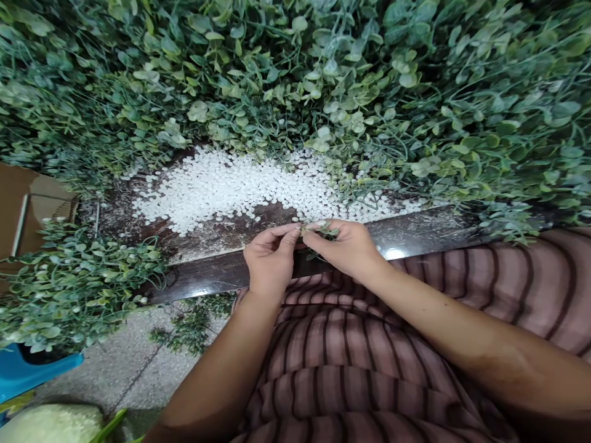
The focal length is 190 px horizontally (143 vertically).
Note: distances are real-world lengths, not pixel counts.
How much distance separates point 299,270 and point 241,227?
0.427ft

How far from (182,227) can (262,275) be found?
0.20 m

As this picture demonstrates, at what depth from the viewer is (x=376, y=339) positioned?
218 mm

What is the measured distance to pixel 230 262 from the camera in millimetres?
293

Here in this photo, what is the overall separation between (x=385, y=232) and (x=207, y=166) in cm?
32.1

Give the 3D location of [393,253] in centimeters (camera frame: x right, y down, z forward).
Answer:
(13.0, 5.6, 26.7)

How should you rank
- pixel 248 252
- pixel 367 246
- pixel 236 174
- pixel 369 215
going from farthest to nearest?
pixel 236 174
pixel 369 215
pixel 248 252
pixel 367 246

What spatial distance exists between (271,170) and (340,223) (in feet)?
0.56

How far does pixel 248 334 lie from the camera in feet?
0.66

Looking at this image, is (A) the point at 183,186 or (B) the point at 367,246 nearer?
(B) the point at 367,246

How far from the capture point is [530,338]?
0.17 meters

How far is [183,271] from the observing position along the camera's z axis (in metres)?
0.30

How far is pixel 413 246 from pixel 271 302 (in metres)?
0.20

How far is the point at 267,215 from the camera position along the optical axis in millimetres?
306

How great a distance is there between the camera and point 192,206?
1.039ft

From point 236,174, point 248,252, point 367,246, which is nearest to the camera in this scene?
point 367,246

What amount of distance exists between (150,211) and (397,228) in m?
0.41

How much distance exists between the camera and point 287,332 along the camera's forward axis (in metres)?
0.26

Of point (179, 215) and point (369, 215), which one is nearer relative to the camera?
point (369, 215)

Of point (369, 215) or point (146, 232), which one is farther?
point (146, 232)

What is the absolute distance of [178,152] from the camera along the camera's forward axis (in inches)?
14.17

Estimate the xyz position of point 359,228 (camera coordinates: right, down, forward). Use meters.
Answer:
(0.068, 0.010, 0.214)

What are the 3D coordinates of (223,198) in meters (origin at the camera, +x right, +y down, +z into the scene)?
(-0.118, -0.049, 0.310)
